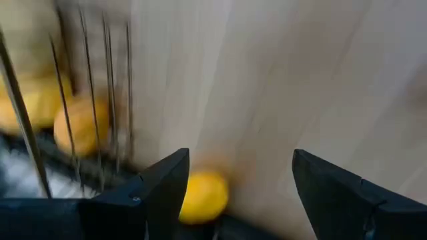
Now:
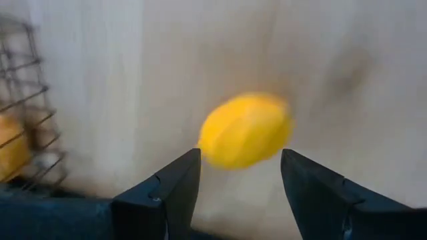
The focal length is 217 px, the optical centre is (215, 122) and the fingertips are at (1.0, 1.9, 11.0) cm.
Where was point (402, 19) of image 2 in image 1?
out of view
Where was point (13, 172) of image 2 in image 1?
[93, 148]
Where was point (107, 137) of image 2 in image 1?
[176, 122]
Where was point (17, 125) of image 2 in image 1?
[101, 107]
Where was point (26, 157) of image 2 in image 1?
[106, 133]
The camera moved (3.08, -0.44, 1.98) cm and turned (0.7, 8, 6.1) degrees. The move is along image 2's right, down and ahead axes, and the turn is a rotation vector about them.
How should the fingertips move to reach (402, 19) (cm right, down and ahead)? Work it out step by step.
Match in image 1: out of view, so can't triangulate
Estimated depth ≈ 13.3 cm
Right of the camera ≈ 11.6 cm
Down from the camera ≈ -6.4 cm
From the fingertips = (right, down, depth) - fingertips = (11.6, -6.4, 13.3) - (1.0, 1.9, 11.0) = (10.6, -8.3, 2.3) cm
Between the fingers? no
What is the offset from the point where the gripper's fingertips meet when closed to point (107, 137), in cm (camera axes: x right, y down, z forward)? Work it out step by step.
Match in image 1: (176, 122)
Lens distortion: small
Without the rotation = (176, 122) rotated by (-0.7, -8, -6.1) degrees = (144, 131)
Disparity in x = 144 - 107 = 37 px
Pixels from centre = 144 - 215 = -71 px
Depth = (focal length × move right - pixels from centre × move ahead) / disparity = (217 × 3.08 - (-71) × 1.98) / 37 = (668.36 - (-140.58)) / 37 = 808.94 / 37 = 21.9 cm
Right of the camera = (x - centre x) × depth / focal length = (107 - 215) × 21.9 / 217 = -10.9 cm
Down from the camera = (y - centre y) × depth / focal length = (137 - 122) × 21.9 / 217 = 1.5 cm
From the fingertips = (right, down, depth) - fingertips = (-10.9, 1.5, 21.9) - (1.0, 1.9, 11.0) = (-11.9, -0.4, 10.9) cm
Between the fingers? no
